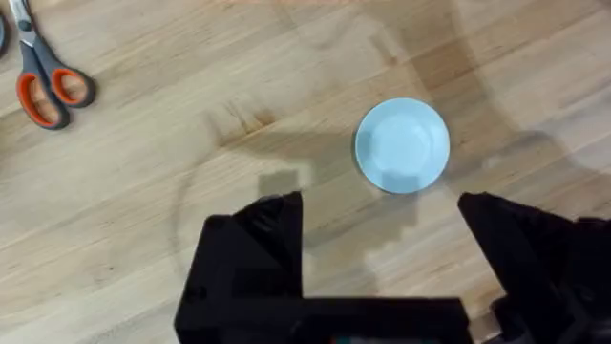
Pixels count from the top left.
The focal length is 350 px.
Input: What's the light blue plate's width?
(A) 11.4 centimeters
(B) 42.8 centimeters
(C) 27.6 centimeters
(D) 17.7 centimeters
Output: (A) 11.4 centimeters
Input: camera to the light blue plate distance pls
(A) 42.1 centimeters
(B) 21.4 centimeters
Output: (A) 42.1 centimeters
